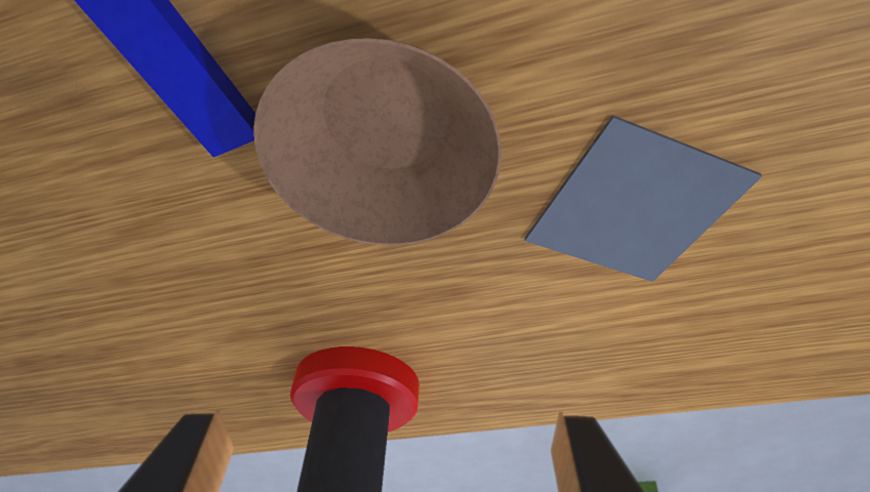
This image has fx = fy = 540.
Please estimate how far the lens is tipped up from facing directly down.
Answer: 45 degrees
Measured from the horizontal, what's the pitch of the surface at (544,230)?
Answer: 0 degrees
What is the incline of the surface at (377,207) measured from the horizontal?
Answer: 55 degrees
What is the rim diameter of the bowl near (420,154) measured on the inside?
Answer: 9.4cm
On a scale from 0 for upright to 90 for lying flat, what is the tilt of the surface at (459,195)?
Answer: 32 degrees
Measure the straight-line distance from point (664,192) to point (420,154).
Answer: 11.7cm
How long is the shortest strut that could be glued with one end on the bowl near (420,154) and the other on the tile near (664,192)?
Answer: 5.0cm
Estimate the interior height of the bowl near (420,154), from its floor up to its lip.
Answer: 3.0cm
